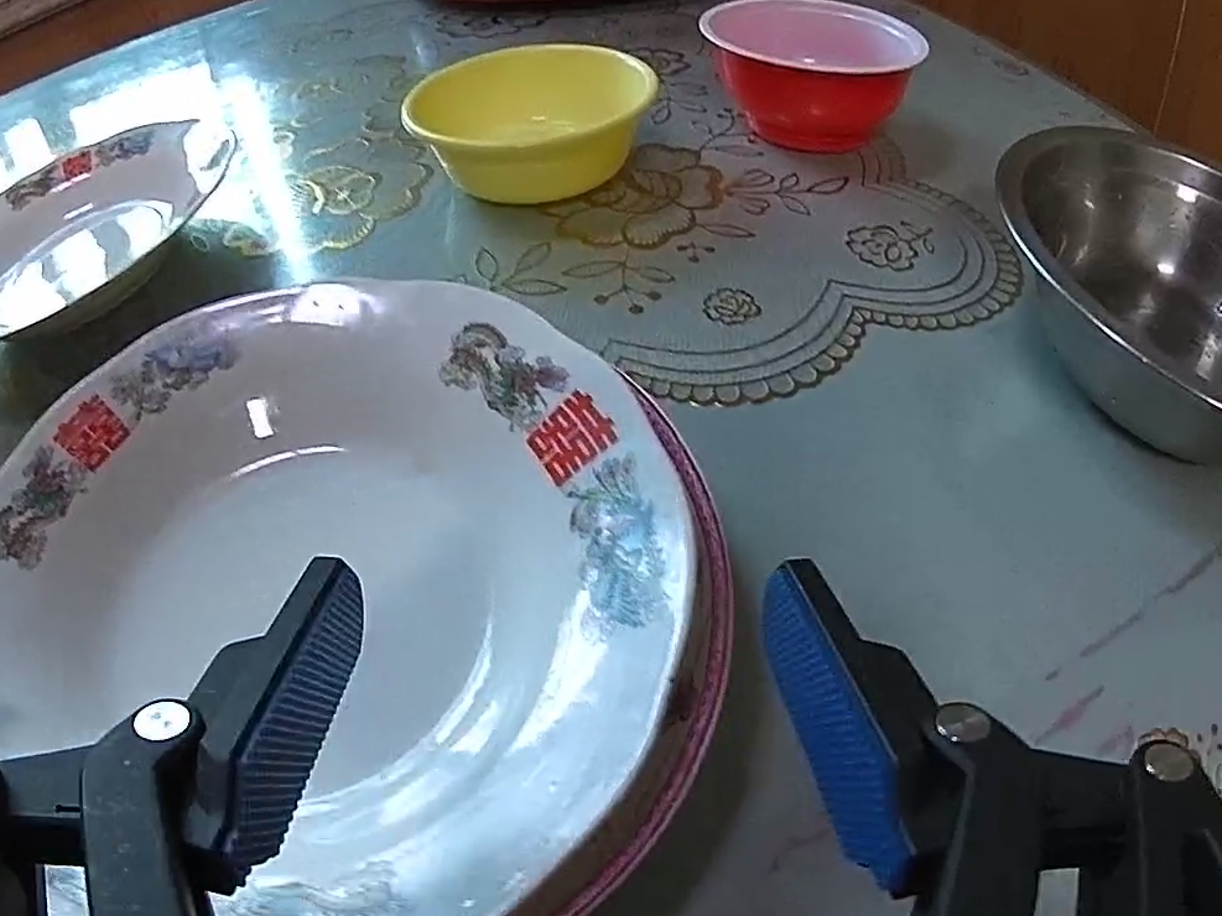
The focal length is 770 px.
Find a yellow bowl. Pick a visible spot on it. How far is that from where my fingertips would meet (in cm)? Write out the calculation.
Where the fingertips would meet: at (568, 578), depth ≈ 12.9 cm
Yellow bowl: at (573, 135), depth ≈ 30.2 cm
Ahead = object depth - fingertip depth = 30.2 - 12.9 = 17.3 cm
Right of the fingertips ≈ 0.4 cm
Down from the fingertips ≈ -13.1 cm
Total distance = √(ahead² + right² + down²) = √(17.3² + 0.4² + (-13.1)²) = 21.7 cm
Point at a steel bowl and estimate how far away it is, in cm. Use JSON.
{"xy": [1192, 308], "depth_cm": 23.8}
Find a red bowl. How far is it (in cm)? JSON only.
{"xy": [814, 73], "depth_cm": 31.4}
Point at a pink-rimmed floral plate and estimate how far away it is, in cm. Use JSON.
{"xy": [429, 437], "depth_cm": 22.2}
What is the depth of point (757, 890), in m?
0.14
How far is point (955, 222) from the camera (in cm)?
31.1
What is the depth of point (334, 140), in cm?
42.8
